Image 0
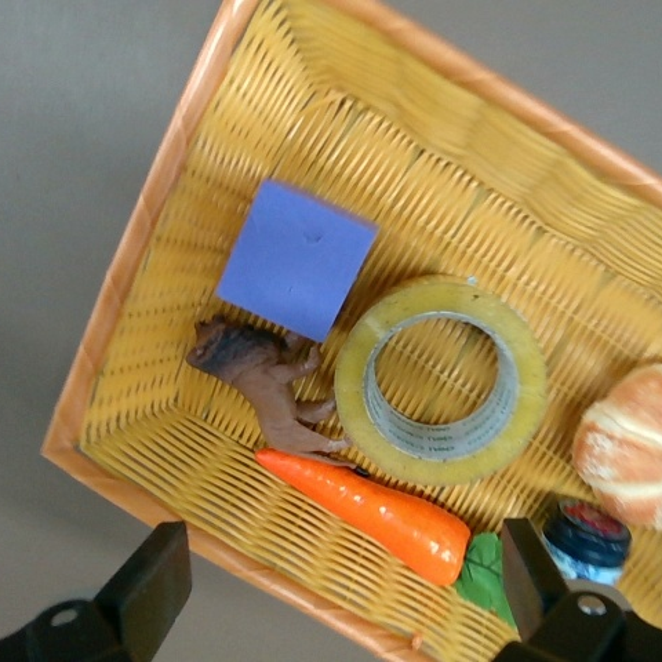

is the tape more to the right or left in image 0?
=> right
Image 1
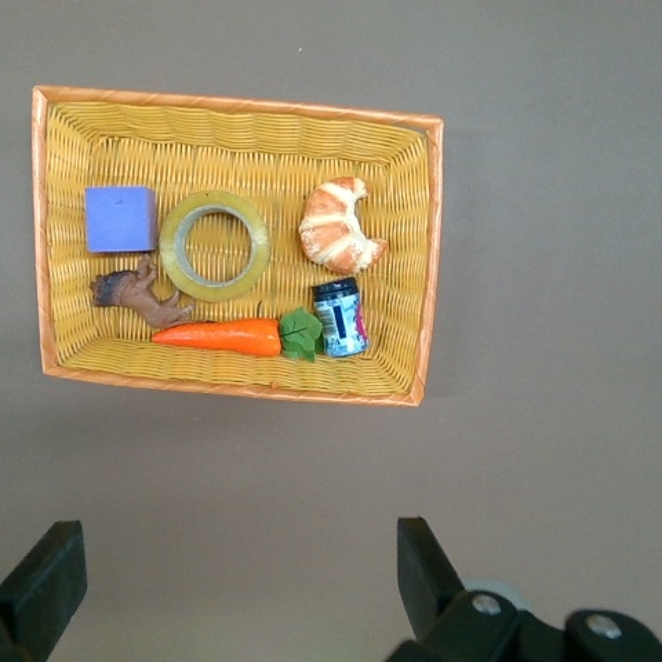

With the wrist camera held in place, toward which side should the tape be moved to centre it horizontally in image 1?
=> right
